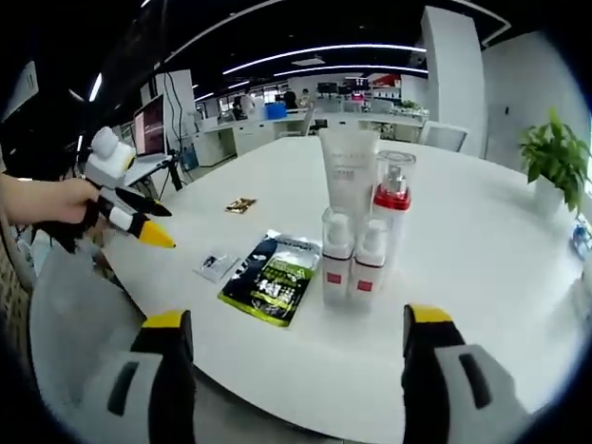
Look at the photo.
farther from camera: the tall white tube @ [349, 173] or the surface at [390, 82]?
the surface at [390, 82]
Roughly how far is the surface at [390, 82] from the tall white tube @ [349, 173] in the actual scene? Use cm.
586.2 cm
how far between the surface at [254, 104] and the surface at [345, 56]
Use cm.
343.1 cm
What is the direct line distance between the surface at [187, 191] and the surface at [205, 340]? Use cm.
56.7 cm
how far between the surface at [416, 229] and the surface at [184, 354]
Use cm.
37.8 cm
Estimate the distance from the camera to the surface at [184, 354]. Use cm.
6.3 cm
